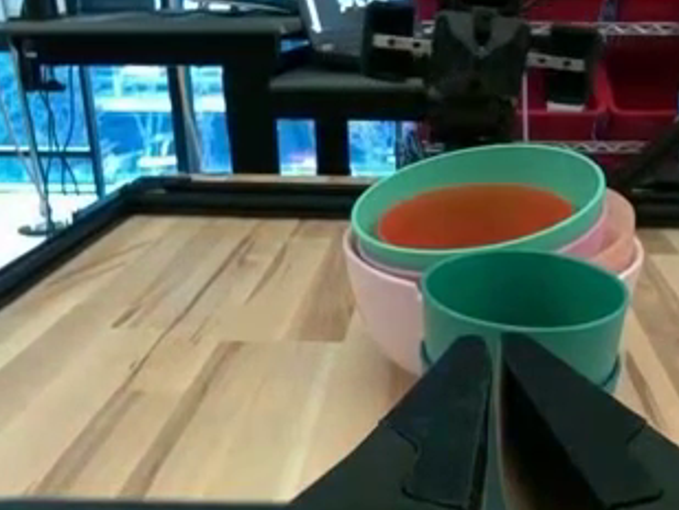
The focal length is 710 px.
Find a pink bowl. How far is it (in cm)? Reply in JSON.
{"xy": [385, 291], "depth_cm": 38.5}
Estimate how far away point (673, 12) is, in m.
2.048
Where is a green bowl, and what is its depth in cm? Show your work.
Position in the image: (552, 168)
Edges: (352, 224), (606, 185)
Span in pixels = √((606 - 352)² + (224 - 185)²) = 257 px
Real span ≈ 15.1 cm
Depth = focal length · real span / span in pixels = 710 · 15.1 / 257 = 41.7 cm
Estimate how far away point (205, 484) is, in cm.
36.1
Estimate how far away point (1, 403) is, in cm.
42.8
